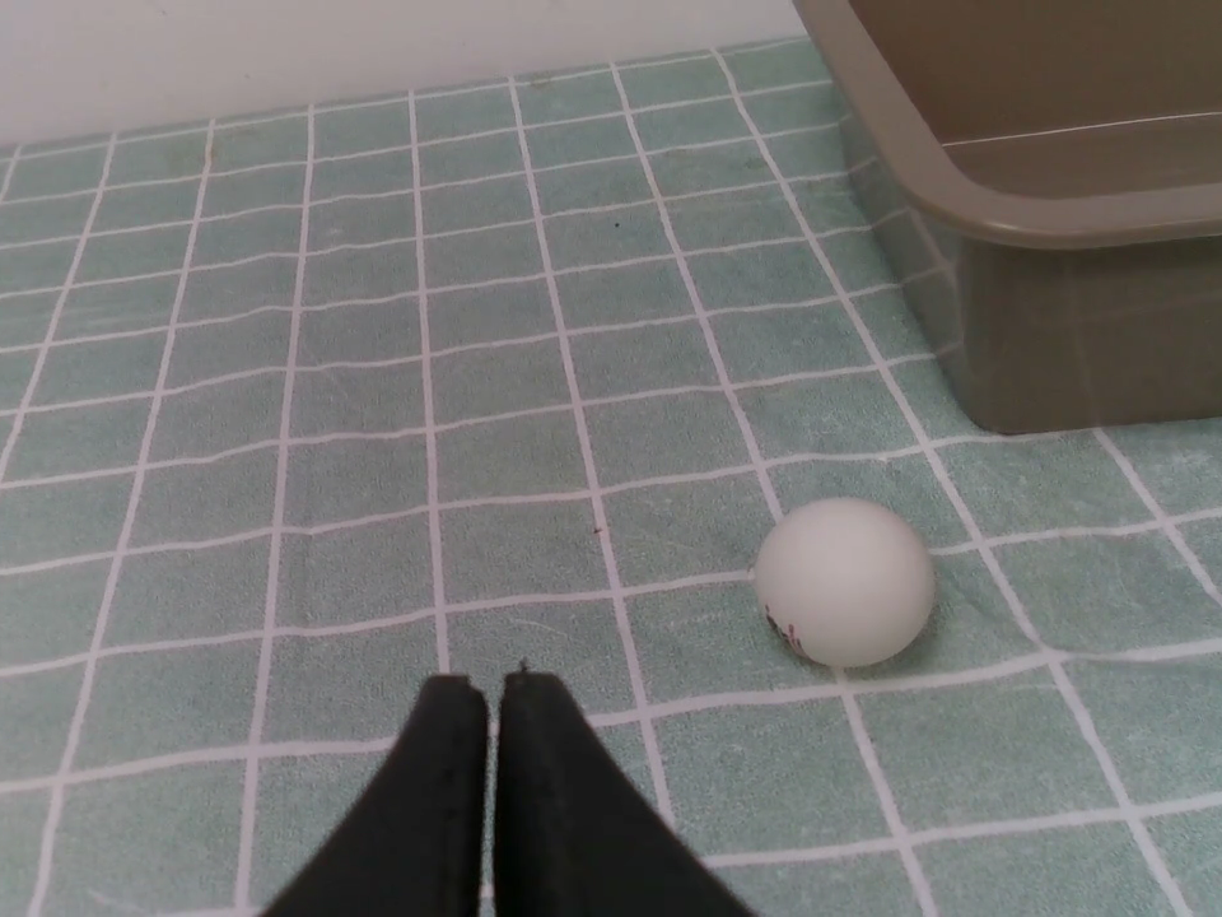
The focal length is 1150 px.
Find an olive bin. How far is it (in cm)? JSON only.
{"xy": [1046, 229], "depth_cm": 25.0}
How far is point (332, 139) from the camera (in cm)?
52.3
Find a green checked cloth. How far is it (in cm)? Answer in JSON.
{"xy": [155, 381], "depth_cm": 40.0}
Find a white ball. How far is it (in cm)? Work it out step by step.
Pixel: (844, 578)
Endpoints: (807, 503), (885, 660)
Apparent size = sqrt((885 - 807)**2 + (660 - 503)**2) = 175 px
True size ~ 4.0 cm
Distance = focal length * true size / apparent size = 1150 * 4.0 / 175 = 26.3 cm
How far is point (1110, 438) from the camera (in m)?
0.32
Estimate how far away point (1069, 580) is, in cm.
28.9
